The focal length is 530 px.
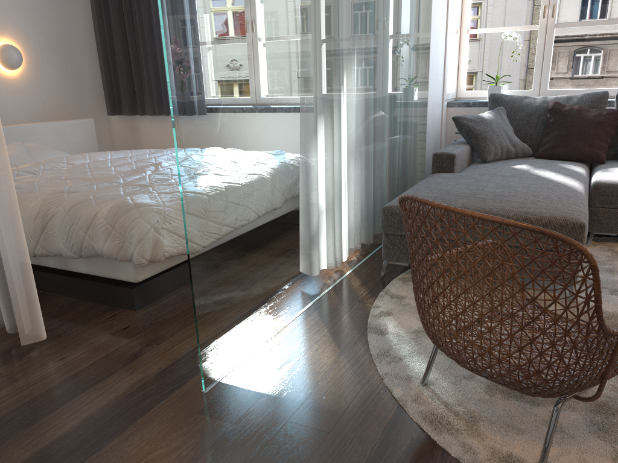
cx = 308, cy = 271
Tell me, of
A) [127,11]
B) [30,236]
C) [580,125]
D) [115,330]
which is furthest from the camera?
[127,11]

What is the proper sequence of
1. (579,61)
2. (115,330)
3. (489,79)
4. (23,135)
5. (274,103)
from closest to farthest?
(274,103)
(115,330)
(23,135)
(579,61)
(489,79)

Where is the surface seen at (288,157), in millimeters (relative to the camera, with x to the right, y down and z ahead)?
(-84, -476, 2227)

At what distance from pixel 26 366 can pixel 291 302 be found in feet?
3.65

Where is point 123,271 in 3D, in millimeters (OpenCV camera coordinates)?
(-880, 0, 2531)

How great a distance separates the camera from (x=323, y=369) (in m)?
2.02

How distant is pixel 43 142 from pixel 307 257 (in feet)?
9.96

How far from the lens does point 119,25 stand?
15.9 ft

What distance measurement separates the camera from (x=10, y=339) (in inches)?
92.7

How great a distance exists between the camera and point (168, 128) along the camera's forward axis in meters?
5.18

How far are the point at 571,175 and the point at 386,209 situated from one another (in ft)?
4.29

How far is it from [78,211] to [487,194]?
6.68 feet

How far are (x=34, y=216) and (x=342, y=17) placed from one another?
1751 mm

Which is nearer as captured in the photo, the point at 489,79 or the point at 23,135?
the point at 23,135

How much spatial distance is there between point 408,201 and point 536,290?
1.39 m

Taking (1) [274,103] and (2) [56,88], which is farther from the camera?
(2) [56,88]

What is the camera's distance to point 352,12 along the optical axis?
102 inches

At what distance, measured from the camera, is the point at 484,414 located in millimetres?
1710

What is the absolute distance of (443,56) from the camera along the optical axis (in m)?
4.23

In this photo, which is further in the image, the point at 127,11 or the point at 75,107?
the point at 75,107

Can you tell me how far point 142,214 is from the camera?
2.43m

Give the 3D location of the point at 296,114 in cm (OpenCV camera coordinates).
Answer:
(-5, -66, 223)

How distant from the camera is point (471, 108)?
4473mm
